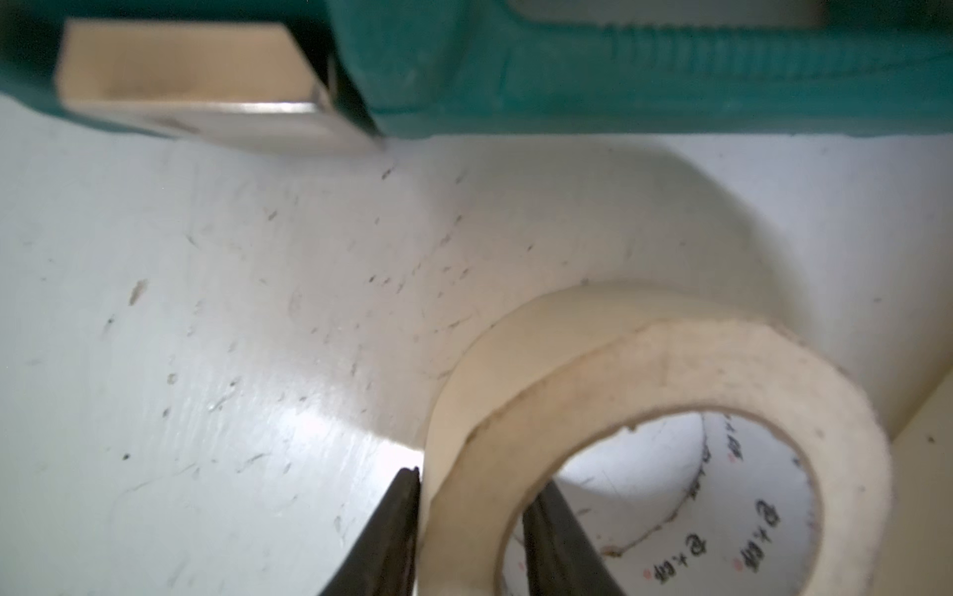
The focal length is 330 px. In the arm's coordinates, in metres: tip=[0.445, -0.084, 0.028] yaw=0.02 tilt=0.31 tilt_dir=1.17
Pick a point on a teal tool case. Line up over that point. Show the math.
Teal tool case: at (650, 92)
Where the gripper would land: (475, 484)
Offset right in the picture ≈ 0.026 m
Offset up in the picture ≈ 0.088 m
Picture right, in the arm's axes = (cos(yaw), sin(yaw)) = (cos(0.02), sin(0.02)) = (1.000, 0.020)
Picture up, in the arm's axes = (-sin(yaw), cos(yaw)) = (-0.020, 1.000)
Move = offset right × picture right + offset up × picture up = 0.026 × (1.000, 0.020) + 0.088 × (-0.020, 1.000) = (0.024, 0.089) m
Goal = tip + move = (0.445, -0.084) + (0.024, 0.089) = (0.469, 0.005) m
Length of the move = √(0.024² + 0.089²) = 0.092 m
Lined up to begin with (within 0.02 m)? 0.092 ≥ 0.02, so no
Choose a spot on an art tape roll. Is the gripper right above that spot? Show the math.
Art tape roll: at (600, 358)
Where the gripper would land: (475, 484)
Offset right in the picture ≈ 0.022 m
Offset up in the picture ≈ 0.044 m
Picture right, in the arm's axes = (cos(yaw), sin(yaw)) = (cos(0.02), sin(0.02)) = (1.000, 0.020)
Picture up, in the arm's axes = (-sin(yaw), cos(yaw)) = (-0.020, 1.000)
Move = offset right × picture right + offset up × picture up = 0.022 × (1.000, 0.020) + 0.044 × (-0.020, 1.000) = (0.021, 0.044) m
Goal = tip + move = (0.445, -0.084) + (0.021, 0.044) = (0.466, -0.040) m
Length of the move = √(0.021² + 0.044²) = 0.049 m
Lined up (within 0.02 m)? 0.049 ≥ 0.02, so no
